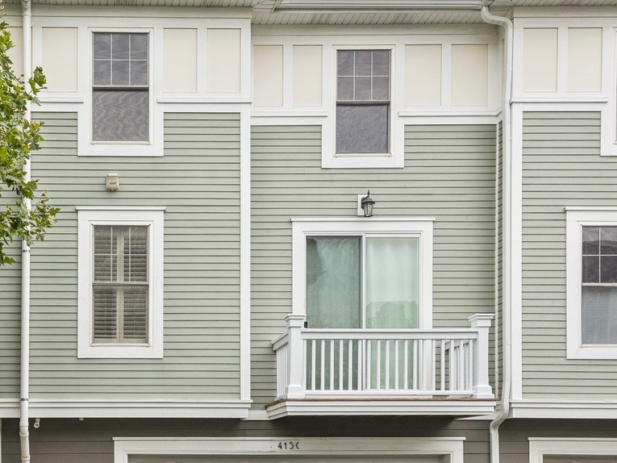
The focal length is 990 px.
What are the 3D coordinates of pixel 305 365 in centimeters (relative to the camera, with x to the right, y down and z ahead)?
(-5, 164, 1225)

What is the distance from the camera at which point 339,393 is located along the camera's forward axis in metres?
12.1

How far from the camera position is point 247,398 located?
1254 cm

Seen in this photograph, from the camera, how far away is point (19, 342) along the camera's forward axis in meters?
12.1

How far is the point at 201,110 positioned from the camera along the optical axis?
12698 millimetres

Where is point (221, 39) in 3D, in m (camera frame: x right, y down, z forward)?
(-1.13, -2.49, 12.82)

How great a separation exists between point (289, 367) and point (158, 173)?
2.96 meters

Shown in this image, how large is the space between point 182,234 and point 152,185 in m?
0.73

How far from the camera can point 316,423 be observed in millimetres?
12853

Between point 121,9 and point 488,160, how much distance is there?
5.25 metres

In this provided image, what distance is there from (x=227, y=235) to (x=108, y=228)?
1.52 metres

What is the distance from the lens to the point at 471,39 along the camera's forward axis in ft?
44.9

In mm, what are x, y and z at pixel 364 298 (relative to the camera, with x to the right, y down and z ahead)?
(722, 882, 13241)

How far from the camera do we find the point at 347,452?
13.0 meters

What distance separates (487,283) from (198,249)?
3862 millimetres

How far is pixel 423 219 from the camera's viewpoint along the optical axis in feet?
44.1

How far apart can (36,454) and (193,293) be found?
2.83 meters

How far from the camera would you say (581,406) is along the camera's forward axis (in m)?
13.1
